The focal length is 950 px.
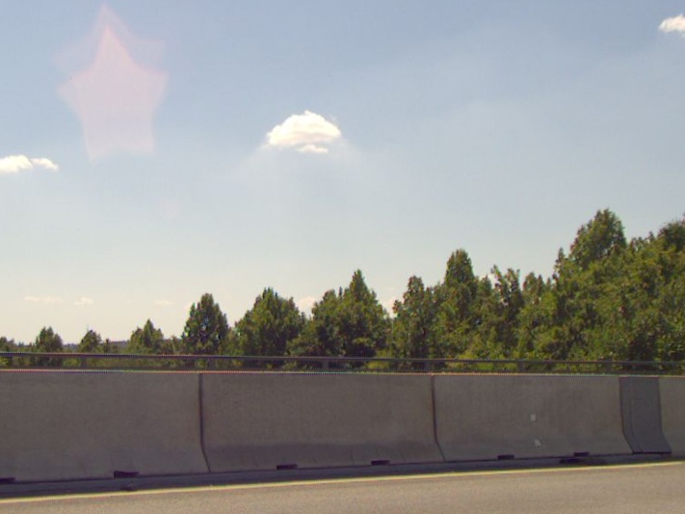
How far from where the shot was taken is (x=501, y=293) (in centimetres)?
4742

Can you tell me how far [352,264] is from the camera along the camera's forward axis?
6798 cm

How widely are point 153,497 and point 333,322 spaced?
56.1m

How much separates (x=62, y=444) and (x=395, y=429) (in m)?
4.65

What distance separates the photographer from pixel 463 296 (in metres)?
54.6

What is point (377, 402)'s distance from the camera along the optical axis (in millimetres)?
12352

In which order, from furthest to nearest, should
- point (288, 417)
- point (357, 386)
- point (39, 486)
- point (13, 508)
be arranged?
point (357, 386) → point (288, 417) → point (39, 486) → point (13, 508)

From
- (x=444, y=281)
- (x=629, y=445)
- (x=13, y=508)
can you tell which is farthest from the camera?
(x=444, y=281)

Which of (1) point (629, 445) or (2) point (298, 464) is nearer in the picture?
(2) point (298, 464)

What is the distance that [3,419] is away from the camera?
30.4ft

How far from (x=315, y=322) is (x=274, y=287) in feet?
46.2

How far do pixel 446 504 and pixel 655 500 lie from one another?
7.87 ft

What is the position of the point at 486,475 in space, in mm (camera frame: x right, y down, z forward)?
(1662, 2484, 11424)

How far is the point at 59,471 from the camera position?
30.7 ft

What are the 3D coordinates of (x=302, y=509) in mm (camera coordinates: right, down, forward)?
(-353, 2178, 8425)

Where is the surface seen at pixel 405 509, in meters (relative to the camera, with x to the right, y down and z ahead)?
(0.56, 2.18, 8.55)

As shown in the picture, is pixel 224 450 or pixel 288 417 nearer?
pixel 224 450

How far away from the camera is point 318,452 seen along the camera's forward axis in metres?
11.5

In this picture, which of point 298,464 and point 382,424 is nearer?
point 298,464

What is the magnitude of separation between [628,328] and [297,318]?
4167 centimetres

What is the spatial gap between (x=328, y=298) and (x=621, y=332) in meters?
44.8

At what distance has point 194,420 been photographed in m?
10.7

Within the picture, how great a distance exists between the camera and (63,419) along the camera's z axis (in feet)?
31.8
